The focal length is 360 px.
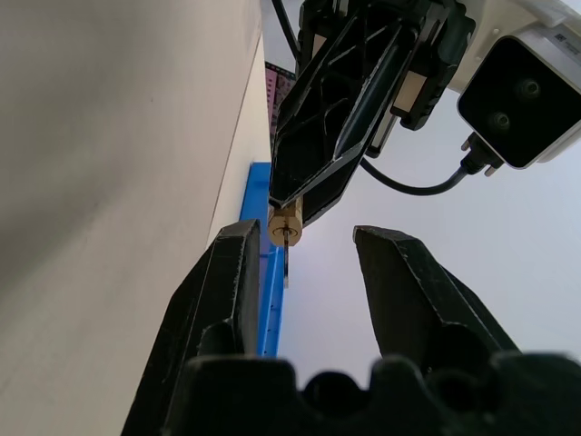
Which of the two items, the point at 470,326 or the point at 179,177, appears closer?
the point at 470,326

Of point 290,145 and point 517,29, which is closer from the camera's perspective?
point 290,145

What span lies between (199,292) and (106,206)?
141mm

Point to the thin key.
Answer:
[286, 262]

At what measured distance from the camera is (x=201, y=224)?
35.2 centimetres

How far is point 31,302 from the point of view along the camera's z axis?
13.9 cm

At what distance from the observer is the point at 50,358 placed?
0.153 m

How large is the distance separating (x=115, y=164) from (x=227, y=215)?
0.868ft

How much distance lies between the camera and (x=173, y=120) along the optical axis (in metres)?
0.263

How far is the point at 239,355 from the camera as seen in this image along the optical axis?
0.213ft

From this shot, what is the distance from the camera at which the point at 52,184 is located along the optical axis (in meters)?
0.143

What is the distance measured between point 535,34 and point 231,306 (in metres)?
0.146

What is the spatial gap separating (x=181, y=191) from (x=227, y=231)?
207 mm

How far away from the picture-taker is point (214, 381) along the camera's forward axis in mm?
55

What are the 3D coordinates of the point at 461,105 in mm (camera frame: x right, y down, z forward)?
(77, -48, 155)

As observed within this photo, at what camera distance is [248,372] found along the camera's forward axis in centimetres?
5.7

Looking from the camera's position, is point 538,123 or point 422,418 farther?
point 538,123

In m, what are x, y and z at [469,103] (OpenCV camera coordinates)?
(0.079, -0.048, 0.152)
